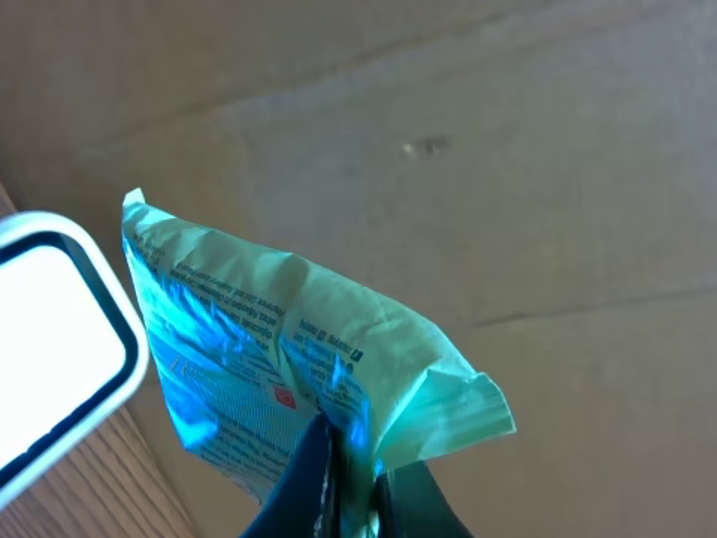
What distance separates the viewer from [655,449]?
0.27 meters

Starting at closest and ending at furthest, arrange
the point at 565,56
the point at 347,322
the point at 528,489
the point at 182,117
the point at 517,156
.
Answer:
the point at 347,322, the point at 565,56, the point at 517,156, the point at 182,117, the point at 528,489

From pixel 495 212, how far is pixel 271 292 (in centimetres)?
16.6

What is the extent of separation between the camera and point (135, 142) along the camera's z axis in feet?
0.85

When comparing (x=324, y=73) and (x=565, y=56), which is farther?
(x=324, y=73)

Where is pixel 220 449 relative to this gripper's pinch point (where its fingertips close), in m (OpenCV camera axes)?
(-0.033, 0.009, 0.021)

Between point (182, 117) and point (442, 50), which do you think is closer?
point (442, 50)

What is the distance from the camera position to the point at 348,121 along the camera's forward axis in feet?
0.76

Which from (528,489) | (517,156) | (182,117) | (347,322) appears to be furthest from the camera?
(528,489)

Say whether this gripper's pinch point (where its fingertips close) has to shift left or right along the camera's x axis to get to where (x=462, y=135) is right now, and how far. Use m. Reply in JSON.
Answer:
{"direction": "right", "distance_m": 0.049}

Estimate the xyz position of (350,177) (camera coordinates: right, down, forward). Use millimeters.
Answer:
(-4, -46, 243)

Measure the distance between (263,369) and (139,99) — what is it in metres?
0.21

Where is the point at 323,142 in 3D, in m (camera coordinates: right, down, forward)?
(-0.017, -0.062, 0.239)

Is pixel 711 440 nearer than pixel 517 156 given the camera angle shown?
No

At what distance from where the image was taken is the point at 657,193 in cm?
21.7

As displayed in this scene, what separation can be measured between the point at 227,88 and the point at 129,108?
0.189ft

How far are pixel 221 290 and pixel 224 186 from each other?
0.561 ft

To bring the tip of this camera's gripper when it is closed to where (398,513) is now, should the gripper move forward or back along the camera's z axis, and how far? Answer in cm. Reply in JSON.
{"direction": "back", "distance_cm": 3.4}

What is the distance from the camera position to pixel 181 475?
34.1 cm

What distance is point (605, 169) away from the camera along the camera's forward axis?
0.715 ft

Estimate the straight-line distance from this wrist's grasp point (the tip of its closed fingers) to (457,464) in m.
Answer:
0.23

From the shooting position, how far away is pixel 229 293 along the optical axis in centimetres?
10.0

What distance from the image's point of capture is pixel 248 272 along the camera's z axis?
0.10 meters

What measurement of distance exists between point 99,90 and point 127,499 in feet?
0.79

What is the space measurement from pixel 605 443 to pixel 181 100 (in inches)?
11.72

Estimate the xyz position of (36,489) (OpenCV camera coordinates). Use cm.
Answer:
(-16.6, 11.3, 24.7)

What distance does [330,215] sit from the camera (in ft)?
0.83
